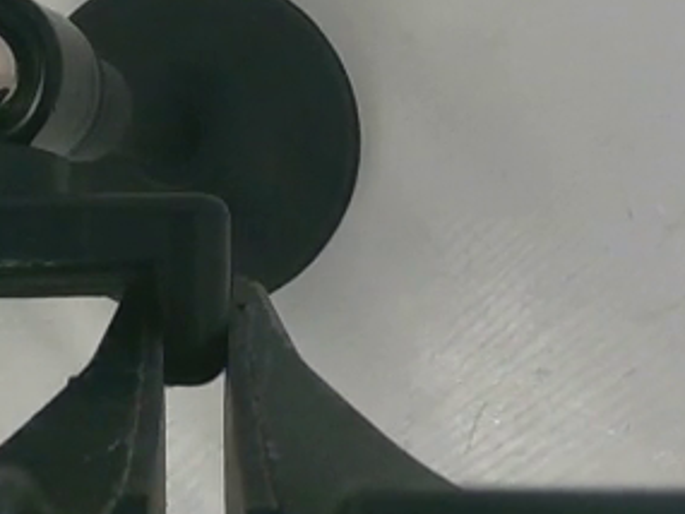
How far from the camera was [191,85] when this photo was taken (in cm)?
28.8

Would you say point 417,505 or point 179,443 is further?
point 179,443

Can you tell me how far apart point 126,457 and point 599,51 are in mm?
250

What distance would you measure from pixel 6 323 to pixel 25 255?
0.204 m

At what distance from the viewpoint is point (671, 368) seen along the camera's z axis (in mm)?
299

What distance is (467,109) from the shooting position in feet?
0.980

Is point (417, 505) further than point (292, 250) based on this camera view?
No

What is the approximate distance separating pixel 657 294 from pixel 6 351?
0.207 m

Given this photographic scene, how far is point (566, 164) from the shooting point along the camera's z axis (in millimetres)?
298

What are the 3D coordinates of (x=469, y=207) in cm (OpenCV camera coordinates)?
(3.9, -1.6, 29.9)

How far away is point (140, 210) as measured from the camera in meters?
0.120

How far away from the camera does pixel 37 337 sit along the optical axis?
30.5cm

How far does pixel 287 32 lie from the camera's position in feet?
0.960

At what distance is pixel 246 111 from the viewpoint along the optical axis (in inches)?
11.42

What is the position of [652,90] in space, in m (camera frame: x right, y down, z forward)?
(0.093, -0.051, 0.297)

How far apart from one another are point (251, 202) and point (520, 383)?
3.91 inches

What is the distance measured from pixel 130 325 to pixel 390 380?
0.621ft

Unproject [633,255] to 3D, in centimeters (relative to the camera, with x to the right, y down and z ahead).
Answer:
(8.7, -0.1, 29.9)

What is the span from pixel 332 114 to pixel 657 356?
12.2 cm

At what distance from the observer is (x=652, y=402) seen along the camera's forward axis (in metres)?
0.300
